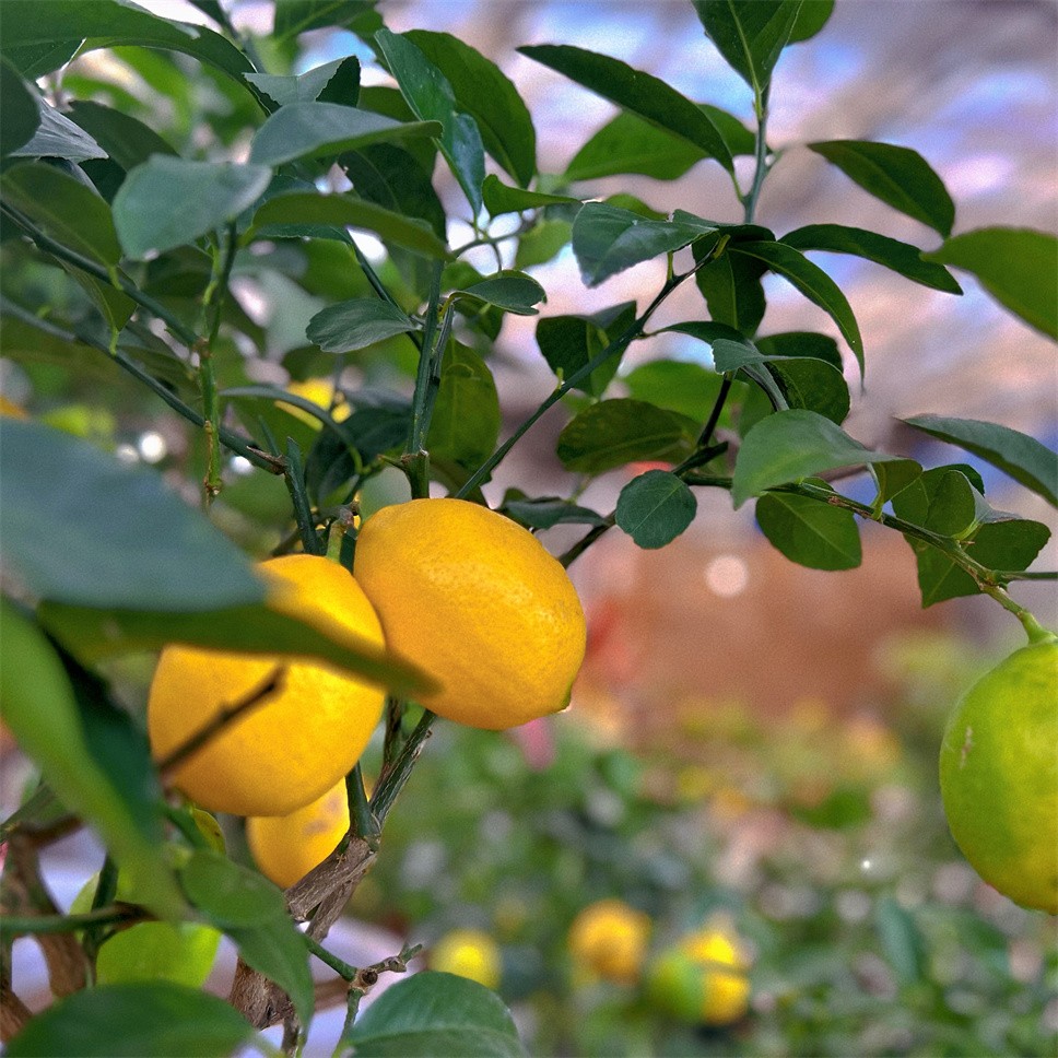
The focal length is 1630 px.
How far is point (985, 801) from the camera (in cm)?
45.3
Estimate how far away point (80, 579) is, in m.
0.32
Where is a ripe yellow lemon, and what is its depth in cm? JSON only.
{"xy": [285, 719], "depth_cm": 41.8}
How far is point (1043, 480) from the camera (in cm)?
41.2
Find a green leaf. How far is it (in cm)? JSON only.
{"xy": [636, 94], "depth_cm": 51.0}
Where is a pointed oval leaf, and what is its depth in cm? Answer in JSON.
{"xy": [894, 178], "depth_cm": 52.4}
